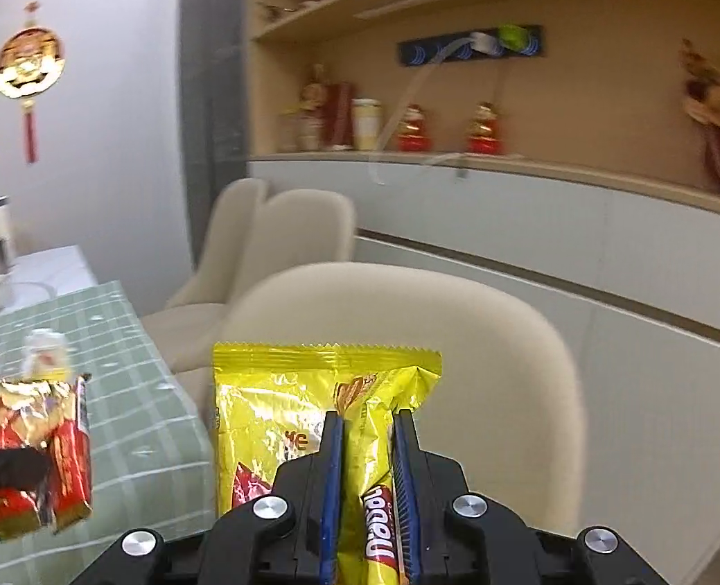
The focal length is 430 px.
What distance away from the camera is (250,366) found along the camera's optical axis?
0.464 ft

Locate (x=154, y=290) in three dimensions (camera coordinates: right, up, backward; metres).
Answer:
(-1.155, 0.026, -2.223)

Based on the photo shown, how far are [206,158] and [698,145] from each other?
1.866 metres

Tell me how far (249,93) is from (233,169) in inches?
13.87

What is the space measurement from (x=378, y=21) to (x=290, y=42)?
1.362 feet

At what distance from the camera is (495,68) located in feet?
3.213

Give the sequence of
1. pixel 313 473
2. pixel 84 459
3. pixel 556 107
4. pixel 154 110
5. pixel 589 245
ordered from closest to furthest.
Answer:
pixel 313 473 < pixel 84 459 < pixel 589 245 < pixel 556 107 < pixel 154 110

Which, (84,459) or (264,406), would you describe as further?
(84,459)

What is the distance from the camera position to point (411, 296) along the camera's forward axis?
383 mm

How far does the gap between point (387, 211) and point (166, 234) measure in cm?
163.3

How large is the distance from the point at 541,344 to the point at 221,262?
127.8cm

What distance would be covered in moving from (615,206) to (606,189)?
3.2cm

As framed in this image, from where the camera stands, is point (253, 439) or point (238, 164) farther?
point (238, 164)

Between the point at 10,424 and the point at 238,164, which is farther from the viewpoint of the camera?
the point at 238,164

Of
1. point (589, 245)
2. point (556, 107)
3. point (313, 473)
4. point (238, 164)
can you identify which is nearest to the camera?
point (313, 473)

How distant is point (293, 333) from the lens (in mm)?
410

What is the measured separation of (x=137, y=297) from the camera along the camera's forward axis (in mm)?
2163

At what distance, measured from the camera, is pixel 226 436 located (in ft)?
0.407

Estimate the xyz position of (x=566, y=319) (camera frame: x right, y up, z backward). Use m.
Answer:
(0.378, -0.045, -0.720)

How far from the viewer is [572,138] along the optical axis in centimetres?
87.8

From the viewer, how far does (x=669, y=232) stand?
536 millimetres

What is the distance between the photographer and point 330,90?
1.454 meters

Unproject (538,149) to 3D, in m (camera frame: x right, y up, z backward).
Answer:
(0.438, 0.358, -0.953)
